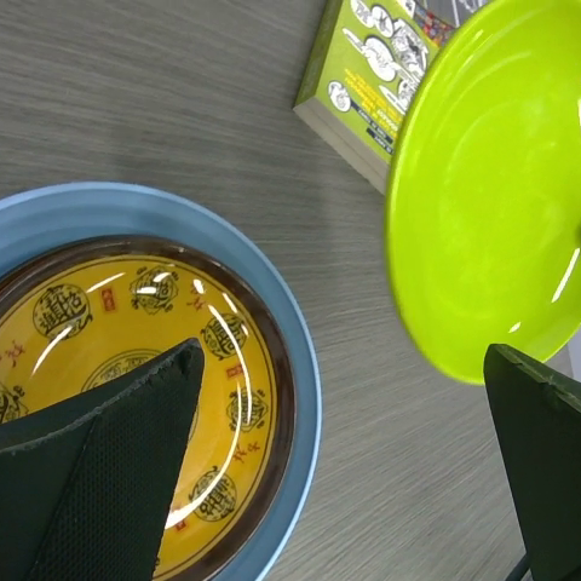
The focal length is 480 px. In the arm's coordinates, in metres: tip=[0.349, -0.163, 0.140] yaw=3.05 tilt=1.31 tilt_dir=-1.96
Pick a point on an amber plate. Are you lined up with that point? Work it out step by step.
Amber plate: pixel (92, 308)
Where the gripper would land, going straight down: (153, 381)
Gap right in the image ≈ -0.039 m
Gap up in the image ≈ 0.025 m
Image right, in the arm's axes = (cos(yaw), sin(yaw)) = (cos(3.05), sin(3.05)) = (-0.996, 0.091)
Image up, in the arm's axes = (-sin(yaw), cos(yaw)) = (-0.091, -0.996)
Move = gap right · image right + gap up · image up = -0.039 · (-0.996, 0.091) + 0.025 · (-0.091, -0.996) = (0.037, -0.028) m
Target = tip + move = (0.349, -0.163) + (0.037, -0.028) = (0.386, -0.191) m
Length of the move = √(0.037² + (-0.028)²) = 0.046 m
Lined up (within 0.02 m)? 0.046 ≥ 0.02, so no
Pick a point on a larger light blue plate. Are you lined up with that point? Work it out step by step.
Larger light blue plate: pixel (19, 226)
Where the gripper would land, going straight down: (153, 381)
Gap right in the image ≈ -0.072 m
Gap up in the image ≈ 0.050 m
Image right, in the arm's axes = (cos(yaw), sin(yaw)) = (cos(3.05), sin(3.05)) = (-0.996, 0.091)
Image up, in the arm's axes = (-sin(yaw), cos(yaw)) = (-0.091, -0.996)
Move = gap right · image right + gap up · image up = -0.072 · (-0.996, 0.091) + 0.050 · (-0.091, -0.996) = (0.067, -0.056) m
Target = tip + move = (0.349, -0.163) + (0.067, -0.056) = (0.416, -0.219) m
Length of the move = √(0.067² + (-0.056)²) = 0.087 m
Lined up (within 0.02 m)? 0.087 ≥ 0.02, so no
